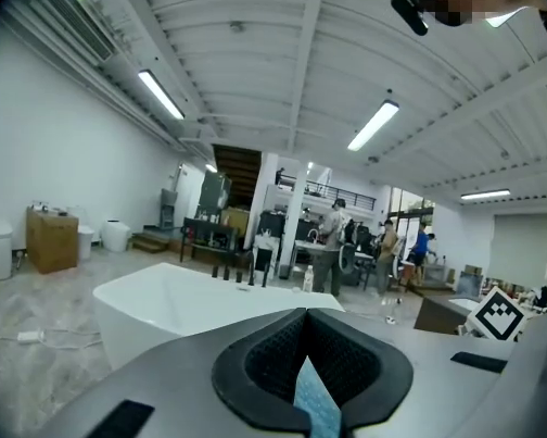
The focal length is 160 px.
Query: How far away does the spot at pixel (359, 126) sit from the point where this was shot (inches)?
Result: It's roughly 88.6 inches from the lens.
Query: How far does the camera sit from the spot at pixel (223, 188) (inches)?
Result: 149.1 inches or so.
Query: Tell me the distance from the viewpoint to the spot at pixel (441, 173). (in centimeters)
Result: About 239.6 centimeters.
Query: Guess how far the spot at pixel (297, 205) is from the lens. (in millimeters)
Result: It's 3400 millimeters away.
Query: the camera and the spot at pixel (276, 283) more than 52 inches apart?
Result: yes
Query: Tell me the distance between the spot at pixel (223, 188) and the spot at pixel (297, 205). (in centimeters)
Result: I'd say 177.5 centimeters.
